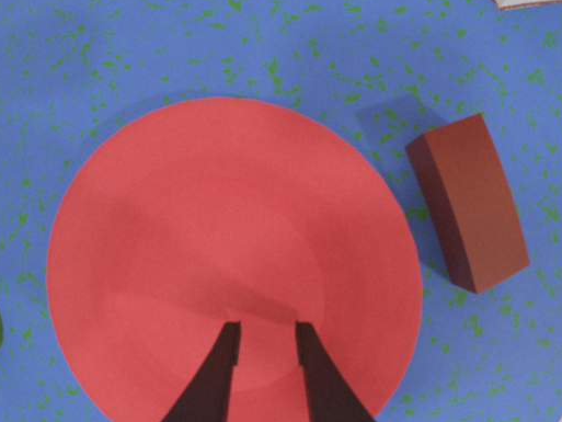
Q: Measure the surface at (276, 238) to the block near (469, 203), straight line. (Unit: centimetres) No need to be exact. Just the number.
A: 7
Q: Measure the surface at (342, 240) to the plate near (225, 251), straight line. (Unit: centimetres) No need to be exact. Just the number.
A: 4
Q: Measure the surface at (509, 86) to the surface at (276, 185), straight line. (Unit: centimetres) No need to be exact. Just the number.
A: 12
Q: Measure the surface at (122, 231) to the surface at (261, 34), straight line. (Unit: centimetres) No need to be exact. Just the number.
A: 10
Q: Pick the nearer of the surface at (509, 86) and the block near (469, 203).
A: block near (469, 203)
Q: Estimate the camera's range to the plate near (225, 251). (Unit: centimetres) No need to be exact. Just the number.
A: 12
